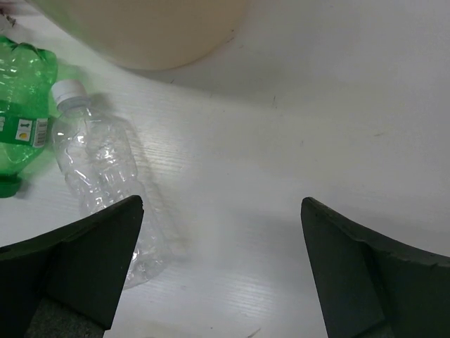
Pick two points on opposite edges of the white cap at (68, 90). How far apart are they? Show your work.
Actual size ≈ 2.9 cm
Opposite edges: (53, 95), (83, 87)
Size in the image = √((83 - 53)² + (95 - 87)²) = 31 px
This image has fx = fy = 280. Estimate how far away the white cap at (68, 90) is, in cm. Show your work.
Depth = focal length × actual size / size in the image = 280 × 2.9 / 31 = 26.2 cm
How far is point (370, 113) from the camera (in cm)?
30.8
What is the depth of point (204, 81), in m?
0.309
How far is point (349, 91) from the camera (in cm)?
30.9
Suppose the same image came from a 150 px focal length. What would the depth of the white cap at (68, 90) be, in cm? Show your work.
Depth = focal length × actual size / size in the image = 150 × 2.9 / 31 = 14.0 cm
